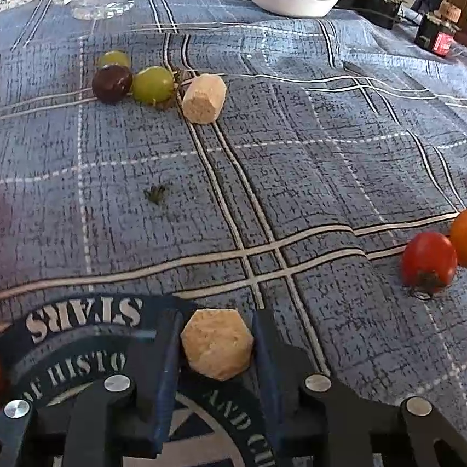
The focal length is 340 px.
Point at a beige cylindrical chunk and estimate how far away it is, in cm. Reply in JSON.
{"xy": [207, 91], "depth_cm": 18.9}
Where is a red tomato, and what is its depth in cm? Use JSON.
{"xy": [429, 261], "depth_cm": 13.2}
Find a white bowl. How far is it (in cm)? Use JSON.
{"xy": [292, 2], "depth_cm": 32.1}
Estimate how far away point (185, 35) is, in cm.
24.2
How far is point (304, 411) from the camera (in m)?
0.07
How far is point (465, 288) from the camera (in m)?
0.15
